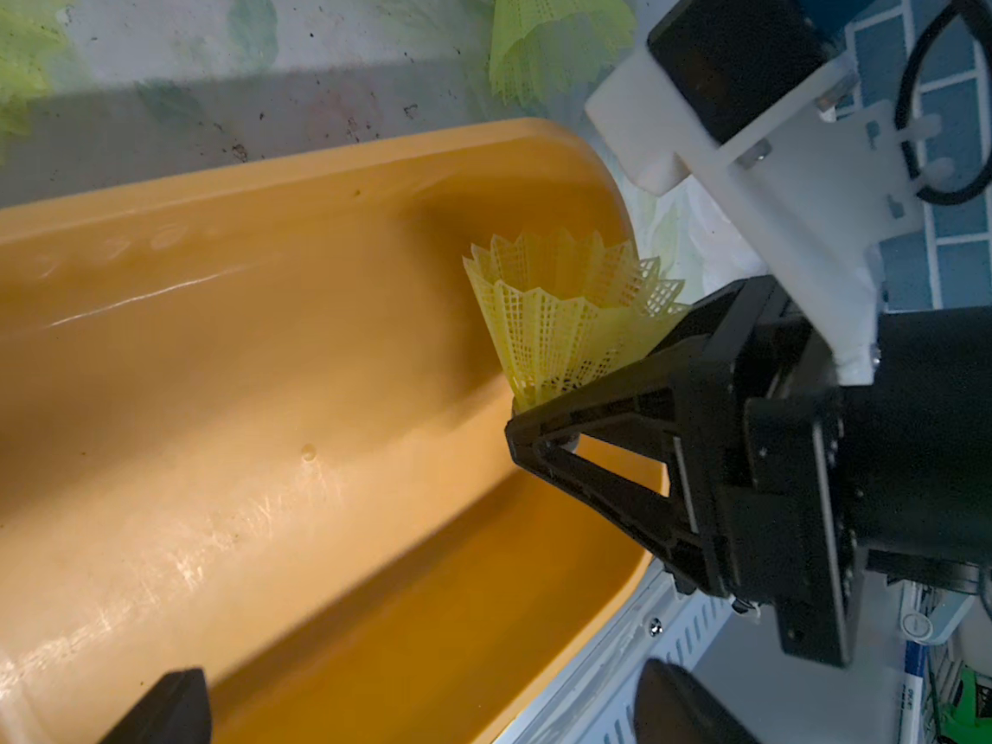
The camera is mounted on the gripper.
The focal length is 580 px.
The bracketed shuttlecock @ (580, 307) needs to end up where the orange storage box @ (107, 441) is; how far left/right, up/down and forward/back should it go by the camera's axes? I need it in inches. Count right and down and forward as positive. (-5.7, 1.5, -1.2)
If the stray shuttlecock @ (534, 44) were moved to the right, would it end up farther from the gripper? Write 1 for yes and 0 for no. 1
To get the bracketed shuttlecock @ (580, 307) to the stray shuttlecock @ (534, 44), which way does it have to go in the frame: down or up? up
